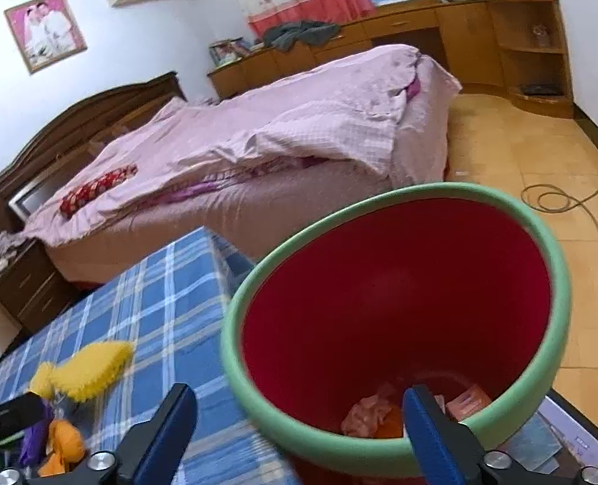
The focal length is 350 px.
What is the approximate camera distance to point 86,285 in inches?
65.03

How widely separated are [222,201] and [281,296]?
681mm

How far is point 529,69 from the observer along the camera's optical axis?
184.8 cm

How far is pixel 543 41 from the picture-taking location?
1.617 metres

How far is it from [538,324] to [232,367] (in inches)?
8.52

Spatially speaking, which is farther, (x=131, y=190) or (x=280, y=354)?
(x=131, y=190)

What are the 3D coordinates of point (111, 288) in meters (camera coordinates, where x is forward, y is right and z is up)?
(0.459, -0.271, -0.059)

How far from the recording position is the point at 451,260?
30.9 centimetres

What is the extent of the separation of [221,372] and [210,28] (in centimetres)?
413.3

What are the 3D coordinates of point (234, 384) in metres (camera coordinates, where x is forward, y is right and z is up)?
(0.201, -0.040, -0.085)

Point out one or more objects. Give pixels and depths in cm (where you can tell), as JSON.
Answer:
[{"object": "orange box", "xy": [469, 400], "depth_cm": 32.2}, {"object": "cable", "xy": [564, 199]}]

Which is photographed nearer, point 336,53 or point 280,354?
point 280,354

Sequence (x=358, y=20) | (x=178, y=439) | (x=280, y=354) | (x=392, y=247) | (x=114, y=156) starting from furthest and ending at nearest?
1. (x=358, y=20)
2. (x=114, y=156)
3. (x=392, y=247)
4. (x=280, y=354)
5. (x=178, y=439)

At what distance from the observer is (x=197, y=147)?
1.374m

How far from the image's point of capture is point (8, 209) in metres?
1.663

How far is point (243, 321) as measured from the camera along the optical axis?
25.8 centimetres

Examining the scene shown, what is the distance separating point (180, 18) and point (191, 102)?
1.019 m

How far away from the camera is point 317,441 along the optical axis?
15.5cm
